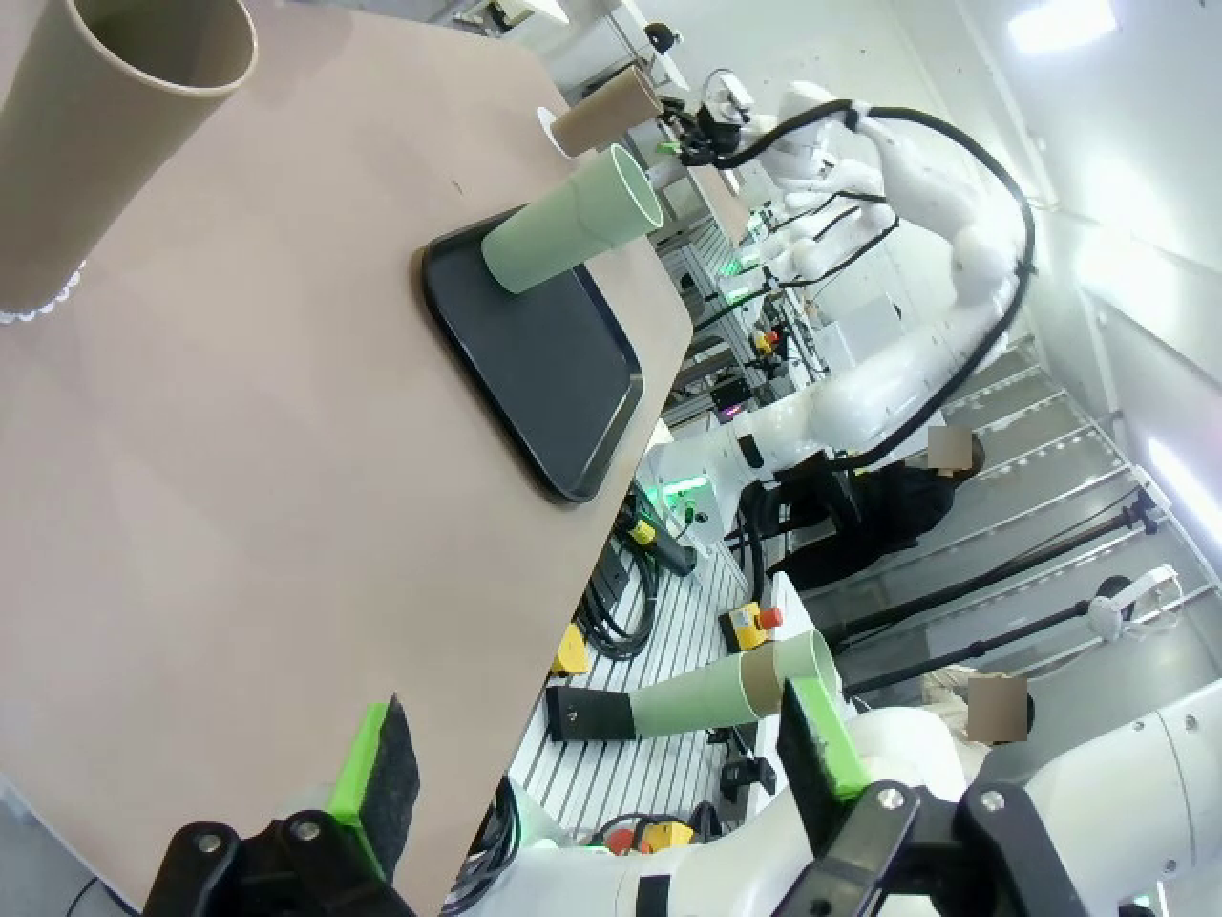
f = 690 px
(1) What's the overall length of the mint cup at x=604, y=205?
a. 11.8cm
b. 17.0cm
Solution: b
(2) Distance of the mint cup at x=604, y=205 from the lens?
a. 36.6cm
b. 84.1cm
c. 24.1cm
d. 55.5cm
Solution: d
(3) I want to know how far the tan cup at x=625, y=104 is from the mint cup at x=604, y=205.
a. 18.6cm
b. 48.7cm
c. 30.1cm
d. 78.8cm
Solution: b
